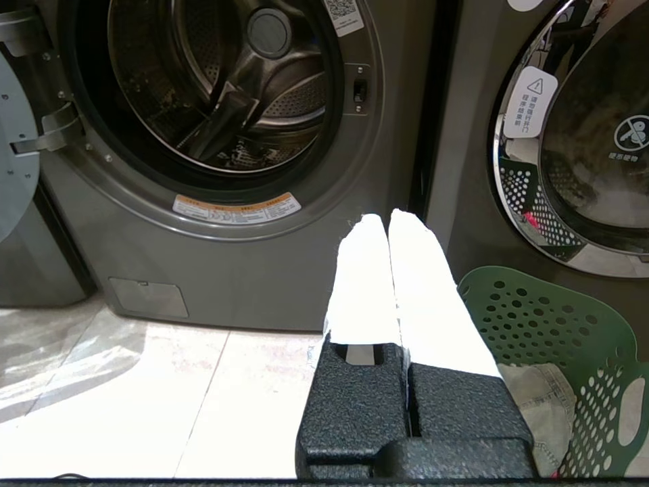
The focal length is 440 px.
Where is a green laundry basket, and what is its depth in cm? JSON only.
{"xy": [545, 325], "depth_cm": 79.3}
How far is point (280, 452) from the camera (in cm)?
83.9
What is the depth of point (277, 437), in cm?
86.2
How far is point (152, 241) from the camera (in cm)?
87.7
